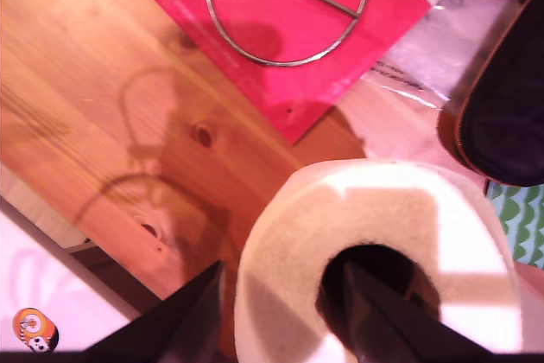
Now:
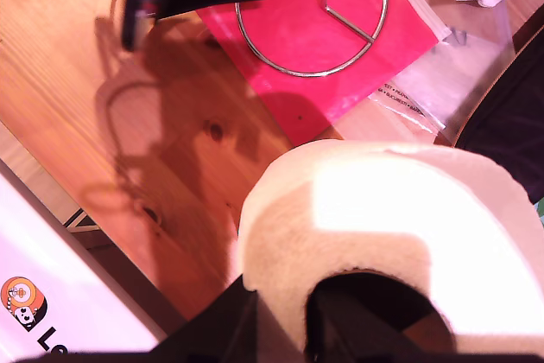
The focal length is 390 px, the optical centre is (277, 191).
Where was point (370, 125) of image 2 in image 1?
[365, 109]
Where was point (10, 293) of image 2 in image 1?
[22, 324]
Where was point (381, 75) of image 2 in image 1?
[371, 53]
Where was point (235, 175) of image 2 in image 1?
[229, 180]
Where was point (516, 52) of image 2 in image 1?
[521, 5]
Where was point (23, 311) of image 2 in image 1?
[37, 341]
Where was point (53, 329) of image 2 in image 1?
hidden
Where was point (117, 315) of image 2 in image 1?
hidden
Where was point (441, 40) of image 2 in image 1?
[434, 4]
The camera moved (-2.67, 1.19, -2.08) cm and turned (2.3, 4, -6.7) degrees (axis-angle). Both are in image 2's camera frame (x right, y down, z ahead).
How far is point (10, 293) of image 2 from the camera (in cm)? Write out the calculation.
Match in image 1: (22, 324)
Lens distortion: small
Without the rotation = (22, 324) rotated by (-2.3, -4, 6.7) degrees = (-39, 315)
Disparity in x = -39 - 10 = -49 px
Pixels from centre = -39 - 277 = -316 px
Depth = (focal length × move right - pixels from centre × move ahead) / disparity = (390 × (-2.67) - (-316) × (-2.08)) / (-49) = (-1041.3 - 657.28) / (-49) = -1698.58 / (-49) = 34.7 cm
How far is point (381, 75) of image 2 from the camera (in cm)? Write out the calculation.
Match in image 1: (371, 53)
Lens distortion: small
Without the rotation = (371, 53) rotated by (-2.3, -4, 6.7) degrees = (356, 82)
Disparity in x = 356 - 381 = -25 px
Pixels from centre = 356 - 277 = 79 px
Depth = (focal length × move right - pixels from centre × move ahead) / disparity = (390 × (-2.67) - 79 × (-2.08)) / (-25) = (-1041.3 - (-164.32)) / (-25) = -876.98 / (-25) = 35.1 cm
